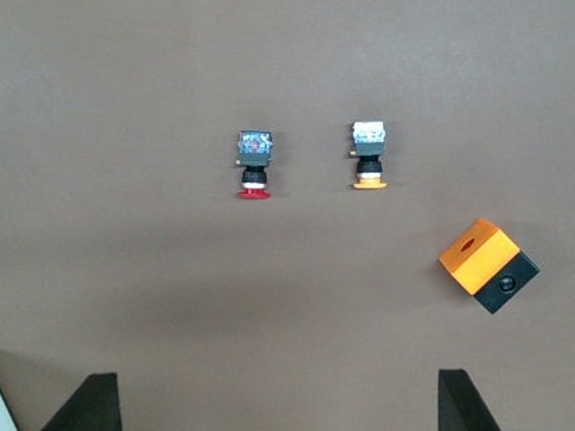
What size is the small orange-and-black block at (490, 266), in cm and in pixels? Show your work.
Real size: about 8.6 cm
Endpoints: (462, 236), (516, 294)
Size in pixels = sqrt((516 - 462)^2 + (294 - 236)^2) = 79 px
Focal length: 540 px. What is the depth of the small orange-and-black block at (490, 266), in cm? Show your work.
Distance from the camera = focal length * real size / size in pixels = 540 * 8.6 / 79 = 58.8 cm
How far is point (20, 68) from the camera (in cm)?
64.5
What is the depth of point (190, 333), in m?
0.677
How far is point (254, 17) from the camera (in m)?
0.631
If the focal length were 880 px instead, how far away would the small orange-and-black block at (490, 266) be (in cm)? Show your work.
Distance from the camera = focal length * real size / size in pixels = 880 * 8.6 / 79 = 95.8 cm
